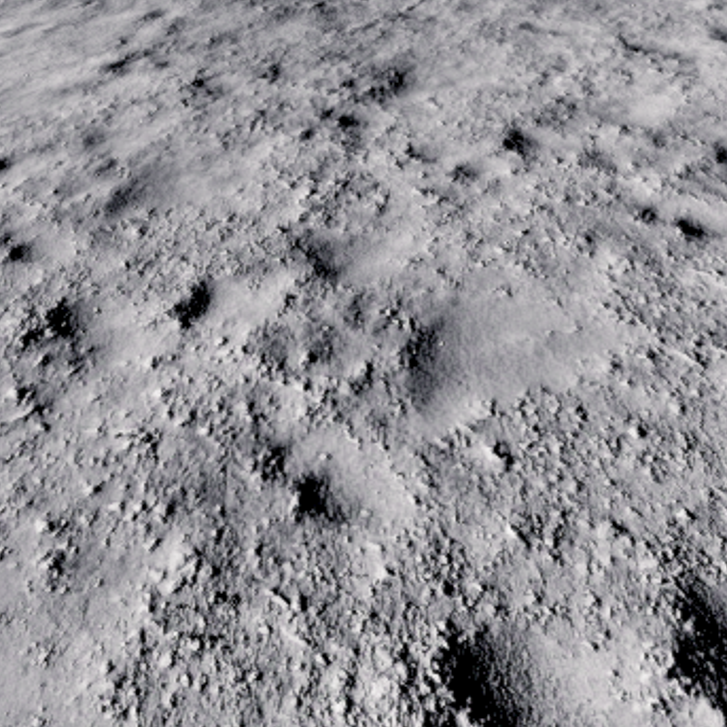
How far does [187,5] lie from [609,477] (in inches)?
545

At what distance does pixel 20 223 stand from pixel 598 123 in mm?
6120

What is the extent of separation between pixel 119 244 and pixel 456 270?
303cm

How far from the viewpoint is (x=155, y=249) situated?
6.11 meters

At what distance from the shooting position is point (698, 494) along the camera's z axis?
12.4 ft

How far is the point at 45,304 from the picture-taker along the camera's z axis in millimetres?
5431

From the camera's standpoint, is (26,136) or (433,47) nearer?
(26,136)

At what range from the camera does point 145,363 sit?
4.81m

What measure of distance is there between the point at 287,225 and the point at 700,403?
12.2 feet

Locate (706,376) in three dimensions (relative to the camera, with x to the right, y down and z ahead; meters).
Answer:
(2.15, 0.11, 4.56)

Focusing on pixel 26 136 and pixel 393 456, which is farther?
pixel 26 136

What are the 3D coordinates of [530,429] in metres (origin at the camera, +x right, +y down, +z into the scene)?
(0.99, 0.42, 4.19)

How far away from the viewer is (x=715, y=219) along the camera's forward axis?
612 centimetres

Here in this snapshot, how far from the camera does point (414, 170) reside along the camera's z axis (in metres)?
7.20

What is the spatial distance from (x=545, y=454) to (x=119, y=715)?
267cm

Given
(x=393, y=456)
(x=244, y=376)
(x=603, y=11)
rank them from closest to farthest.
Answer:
(x=393, y=456)
(x=244, y=376)
(x=603, y=11)

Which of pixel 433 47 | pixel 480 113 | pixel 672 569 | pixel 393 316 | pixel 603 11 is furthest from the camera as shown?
pixel 603 11

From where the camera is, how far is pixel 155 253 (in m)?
6.05

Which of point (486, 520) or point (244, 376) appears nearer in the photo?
point (486, 520)

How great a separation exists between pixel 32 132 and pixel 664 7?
9.13 m

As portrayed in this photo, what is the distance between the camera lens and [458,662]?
3004 millimetres

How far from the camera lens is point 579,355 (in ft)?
15.6

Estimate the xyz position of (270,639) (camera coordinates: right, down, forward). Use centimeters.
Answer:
(-45, 133, 310)
